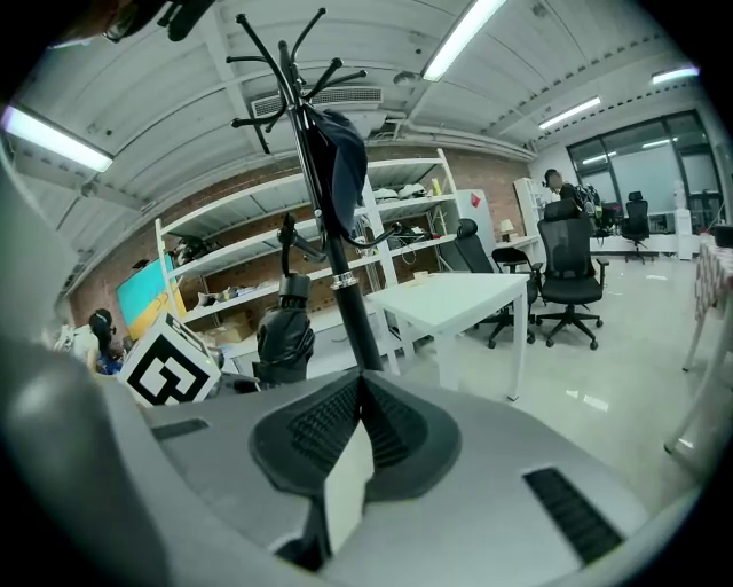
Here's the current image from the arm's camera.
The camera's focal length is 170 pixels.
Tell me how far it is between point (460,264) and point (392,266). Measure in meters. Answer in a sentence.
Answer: In the real scene, point (460,264) and point (392,266) are separated by 1.013m, point to point.
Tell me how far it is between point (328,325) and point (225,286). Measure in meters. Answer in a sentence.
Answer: In the real scene, point (328,325) and point (225,286) are separated by 1.413m, point to point.
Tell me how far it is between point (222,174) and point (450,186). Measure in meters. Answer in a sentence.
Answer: In the real scene, point (222,174) and point (450,186) are separated by 2.623m, point to point.
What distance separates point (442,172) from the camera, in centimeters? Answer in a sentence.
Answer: The range from the camera to point (442,172) is 161.5cm.
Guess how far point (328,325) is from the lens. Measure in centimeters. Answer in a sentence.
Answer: The distance from the camera to point (328,325) is 145.1cm.
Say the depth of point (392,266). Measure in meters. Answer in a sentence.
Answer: In this image, the depth of point (392,266) is roughly 1.497m.
